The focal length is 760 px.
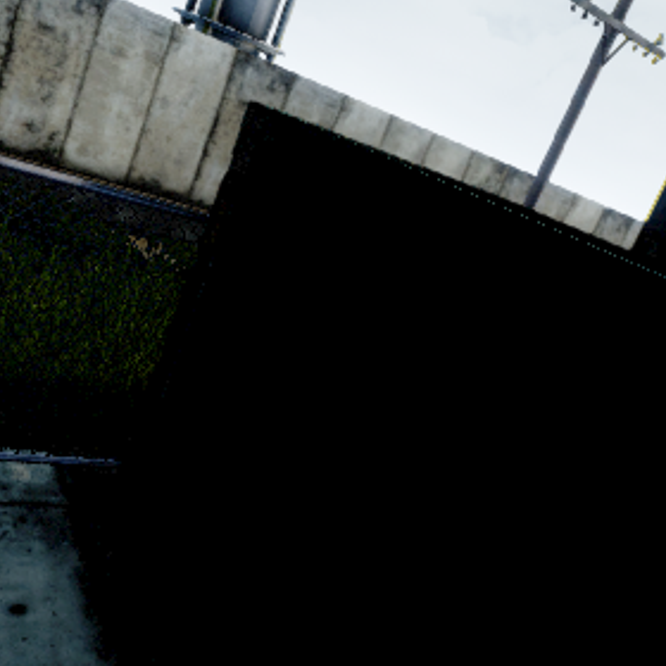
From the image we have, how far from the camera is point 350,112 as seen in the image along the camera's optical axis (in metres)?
15.1

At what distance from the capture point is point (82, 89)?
12.4 m

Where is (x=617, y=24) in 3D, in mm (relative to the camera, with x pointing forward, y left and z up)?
(11622, -4263, 4681)

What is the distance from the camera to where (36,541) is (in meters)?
4.78

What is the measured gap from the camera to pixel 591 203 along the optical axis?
19.6 meters

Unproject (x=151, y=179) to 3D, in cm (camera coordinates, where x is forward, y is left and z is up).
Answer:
(1363, 335, 281)

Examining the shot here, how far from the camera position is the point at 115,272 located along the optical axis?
10.0 metres

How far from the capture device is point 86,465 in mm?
5518

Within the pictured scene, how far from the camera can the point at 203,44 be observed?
13.1 metres

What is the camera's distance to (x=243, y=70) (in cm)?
1362

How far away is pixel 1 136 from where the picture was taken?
12.1 m

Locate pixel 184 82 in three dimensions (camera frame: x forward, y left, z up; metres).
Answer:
(13.18, 2.66, 4.44)
